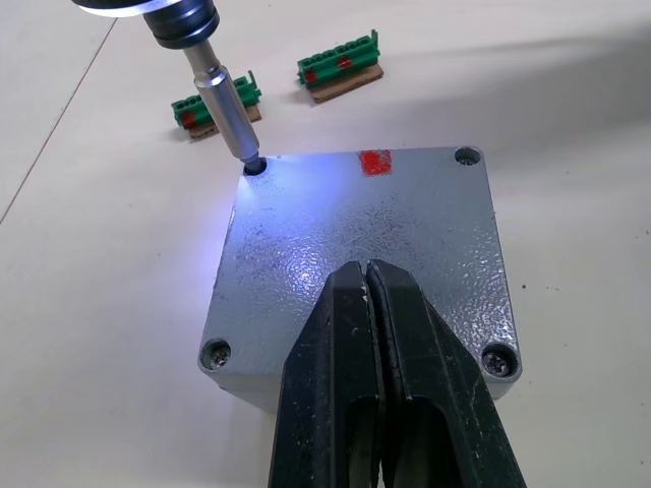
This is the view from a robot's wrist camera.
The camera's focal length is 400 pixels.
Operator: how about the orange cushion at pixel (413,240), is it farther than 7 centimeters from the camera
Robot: This image doesn't seem to have an orange cushion in it.
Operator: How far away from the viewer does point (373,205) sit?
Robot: 11.9 centimeters
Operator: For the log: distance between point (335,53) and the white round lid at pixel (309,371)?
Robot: I can't tell, because I don't see any white round lid.
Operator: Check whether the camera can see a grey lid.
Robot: yes
